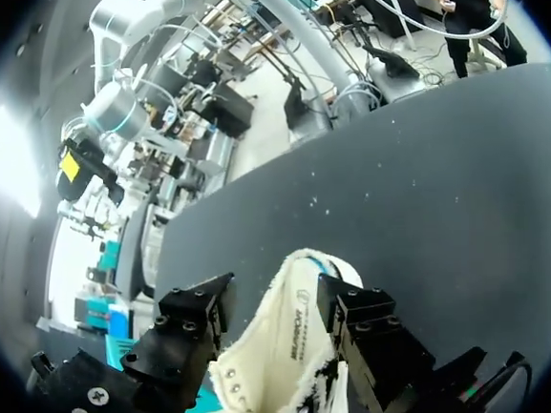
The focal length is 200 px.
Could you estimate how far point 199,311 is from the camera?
71mm

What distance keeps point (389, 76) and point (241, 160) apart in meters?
1.515

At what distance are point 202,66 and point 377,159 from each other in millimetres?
3882

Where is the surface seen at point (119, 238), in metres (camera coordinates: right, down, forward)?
(-2.029, 0.428, 2.036)

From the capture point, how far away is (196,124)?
89.20 inches

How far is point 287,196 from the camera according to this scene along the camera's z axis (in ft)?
0.901

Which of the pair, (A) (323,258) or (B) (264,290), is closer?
(A) (323,258)

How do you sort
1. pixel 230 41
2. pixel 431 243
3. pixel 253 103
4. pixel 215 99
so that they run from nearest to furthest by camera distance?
pixel 431 243
pixel 215 99
pixel 253 103
pixel 230 41

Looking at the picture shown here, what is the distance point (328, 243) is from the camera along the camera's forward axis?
0.207 m

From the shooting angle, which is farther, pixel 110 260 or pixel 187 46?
pixel 187 46

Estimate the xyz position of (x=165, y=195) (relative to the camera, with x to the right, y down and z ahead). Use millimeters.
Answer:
(-1699, -175, 2800)

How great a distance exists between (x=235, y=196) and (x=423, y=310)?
0.335 metres

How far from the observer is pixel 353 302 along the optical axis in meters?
0.076

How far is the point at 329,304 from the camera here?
85 millimetres

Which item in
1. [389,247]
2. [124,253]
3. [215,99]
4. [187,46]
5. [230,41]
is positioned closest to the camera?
[389,247]

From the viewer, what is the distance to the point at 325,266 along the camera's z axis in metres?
0.150

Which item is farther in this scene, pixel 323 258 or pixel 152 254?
pixel 152 254

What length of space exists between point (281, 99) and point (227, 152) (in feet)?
2.590

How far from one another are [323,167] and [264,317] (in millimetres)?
189

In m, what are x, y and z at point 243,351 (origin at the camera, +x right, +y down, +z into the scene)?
(-0.025, 0.112, 0.125)

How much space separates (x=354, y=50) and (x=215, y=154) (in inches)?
70.19

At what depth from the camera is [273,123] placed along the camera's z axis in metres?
1.804

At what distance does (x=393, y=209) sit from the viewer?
0.171 m
